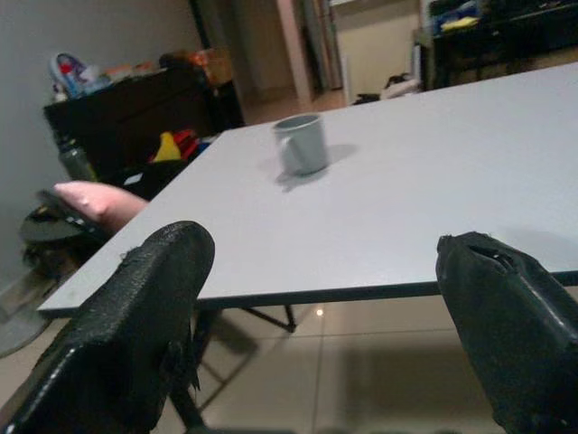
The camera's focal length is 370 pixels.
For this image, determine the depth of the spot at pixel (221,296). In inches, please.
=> 14.0 in
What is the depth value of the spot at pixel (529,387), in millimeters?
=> 66 mm
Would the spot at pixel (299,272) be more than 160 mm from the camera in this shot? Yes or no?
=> yes
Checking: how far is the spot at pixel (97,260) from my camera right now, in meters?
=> 0.486 m
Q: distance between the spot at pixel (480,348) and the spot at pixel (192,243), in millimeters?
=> 70 mm
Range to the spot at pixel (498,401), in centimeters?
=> 7.5 cm
